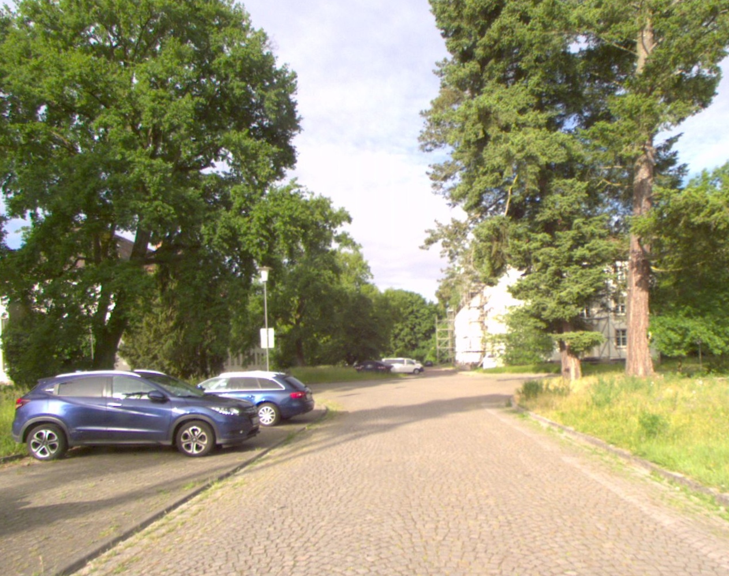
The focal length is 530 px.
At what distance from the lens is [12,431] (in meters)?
9.88

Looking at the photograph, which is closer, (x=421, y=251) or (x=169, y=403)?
(x=169, y=403)

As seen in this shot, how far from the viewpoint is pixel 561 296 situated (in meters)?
19.9

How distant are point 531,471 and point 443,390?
19.6 meters

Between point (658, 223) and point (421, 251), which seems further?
point (421, 251)

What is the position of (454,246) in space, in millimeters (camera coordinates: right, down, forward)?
(4608, -1960, 25867)

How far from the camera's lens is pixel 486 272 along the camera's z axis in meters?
23.0

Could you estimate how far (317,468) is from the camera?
8472 millimetres

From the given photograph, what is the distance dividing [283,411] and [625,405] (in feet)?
28.6

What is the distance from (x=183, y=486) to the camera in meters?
7.86

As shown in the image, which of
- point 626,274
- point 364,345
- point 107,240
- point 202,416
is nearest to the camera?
point 202,416

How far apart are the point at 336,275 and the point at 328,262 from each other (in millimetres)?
1866

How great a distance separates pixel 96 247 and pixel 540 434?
31.2 meters

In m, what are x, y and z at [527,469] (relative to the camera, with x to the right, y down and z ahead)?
(2.53, 2.75, 7.48)

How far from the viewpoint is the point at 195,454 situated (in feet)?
31.5

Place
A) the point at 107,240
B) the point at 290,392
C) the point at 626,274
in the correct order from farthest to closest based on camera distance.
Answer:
the point at 107,240 > the point at 626,274 > the point at 290,392

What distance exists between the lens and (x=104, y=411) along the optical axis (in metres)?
9.79

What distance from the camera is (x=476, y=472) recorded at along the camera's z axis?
7.40 metres

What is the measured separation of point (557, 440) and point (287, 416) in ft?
23.4

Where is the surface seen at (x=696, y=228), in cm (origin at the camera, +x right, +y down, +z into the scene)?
(1123, -203, 1678)

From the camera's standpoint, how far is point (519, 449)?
30.1ft

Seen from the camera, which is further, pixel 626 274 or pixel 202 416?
pixel 626 274

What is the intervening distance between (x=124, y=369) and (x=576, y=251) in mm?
51493
